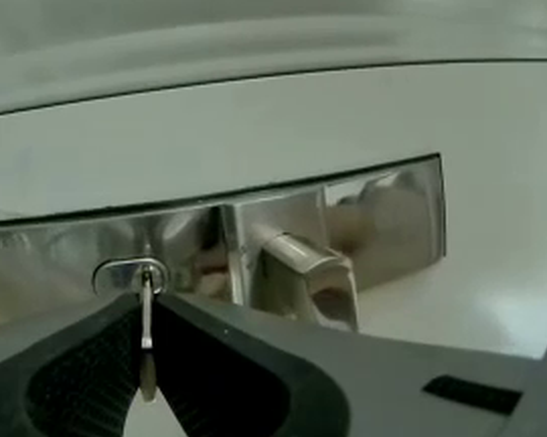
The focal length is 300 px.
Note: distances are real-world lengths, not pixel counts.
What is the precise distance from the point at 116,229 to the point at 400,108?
0.174 m

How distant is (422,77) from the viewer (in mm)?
195

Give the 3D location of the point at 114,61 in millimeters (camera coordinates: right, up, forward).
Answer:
(-70, 73, 115)

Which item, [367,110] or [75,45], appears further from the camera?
[367,110]

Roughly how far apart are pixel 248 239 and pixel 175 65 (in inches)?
3.59

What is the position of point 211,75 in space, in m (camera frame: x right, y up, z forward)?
(-0.027, 0.069, 0.138)

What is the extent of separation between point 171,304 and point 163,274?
0.046 m

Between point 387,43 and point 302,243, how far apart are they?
0.131 metres

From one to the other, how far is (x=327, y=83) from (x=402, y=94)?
0.055 meters

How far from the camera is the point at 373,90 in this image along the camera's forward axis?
7.00 inches

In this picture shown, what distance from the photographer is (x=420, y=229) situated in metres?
0.198

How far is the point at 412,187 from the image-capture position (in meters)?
0.190

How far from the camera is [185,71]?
0.433ft

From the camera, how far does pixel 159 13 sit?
11.5 centimetres

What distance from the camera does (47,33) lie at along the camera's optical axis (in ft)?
0.315

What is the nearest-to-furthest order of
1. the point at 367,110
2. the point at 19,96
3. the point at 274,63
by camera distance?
1. the point at 19,96
2. the point at 274,63
3. the point at 367,110

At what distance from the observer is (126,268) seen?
0.433ft

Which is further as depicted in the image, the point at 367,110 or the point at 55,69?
the point at 367,110

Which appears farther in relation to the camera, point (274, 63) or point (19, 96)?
point (274, 63)

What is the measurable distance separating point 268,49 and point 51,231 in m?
0.141

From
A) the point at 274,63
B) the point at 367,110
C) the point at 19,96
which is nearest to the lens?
the point at 19,96

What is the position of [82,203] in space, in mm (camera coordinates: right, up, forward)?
(-85, 4, 121)

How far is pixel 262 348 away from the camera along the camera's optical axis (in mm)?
80
